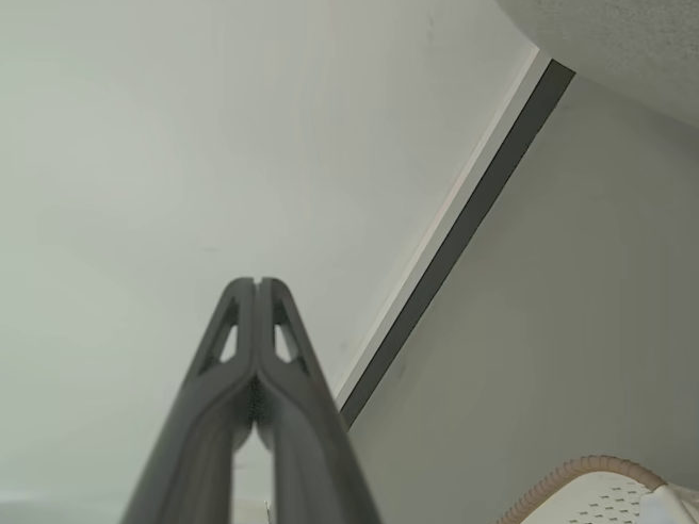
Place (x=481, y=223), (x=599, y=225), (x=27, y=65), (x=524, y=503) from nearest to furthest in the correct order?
(x=524, y=503), (x=27, y=65), (x=599, y=225), (x=481, y=223)

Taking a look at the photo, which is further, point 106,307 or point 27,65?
point 106,307

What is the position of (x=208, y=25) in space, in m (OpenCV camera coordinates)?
(-0.158, -0.267, 0.562)

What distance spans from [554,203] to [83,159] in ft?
1.95

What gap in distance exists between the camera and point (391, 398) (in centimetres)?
91.7

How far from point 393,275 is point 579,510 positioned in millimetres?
433

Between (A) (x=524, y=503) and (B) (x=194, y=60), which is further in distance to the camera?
(B) (x=194, y=60)

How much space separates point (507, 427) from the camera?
68.3 centimetres

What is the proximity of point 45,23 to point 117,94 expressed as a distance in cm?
10.4

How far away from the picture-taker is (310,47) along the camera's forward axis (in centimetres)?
60.7

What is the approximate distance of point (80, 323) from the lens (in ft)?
2.41

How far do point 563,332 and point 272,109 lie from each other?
43.5 cm

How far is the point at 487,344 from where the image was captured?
0.75 meters

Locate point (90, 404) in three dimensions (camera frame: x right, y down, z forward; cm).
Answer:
(-44.0, 24.3, 82.6)

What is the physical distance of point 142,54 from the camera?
1.838ft

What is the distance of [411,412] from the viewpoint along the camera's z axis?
0.86 meters

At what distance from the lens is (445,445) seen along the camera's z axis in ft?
2.54

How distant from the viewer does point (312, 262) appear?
779 mm

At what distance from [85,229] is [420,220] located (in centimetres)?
47.4

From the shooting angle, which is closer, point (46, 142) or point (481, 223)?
point (46, 142)

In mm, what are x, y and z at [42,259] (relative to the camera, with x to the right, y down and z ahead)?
(-425, -4, 663)

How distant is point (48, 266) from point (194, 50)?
0.36 m

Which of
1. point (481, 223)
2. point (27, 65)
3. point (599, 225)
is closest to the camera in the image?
point (27, 65)
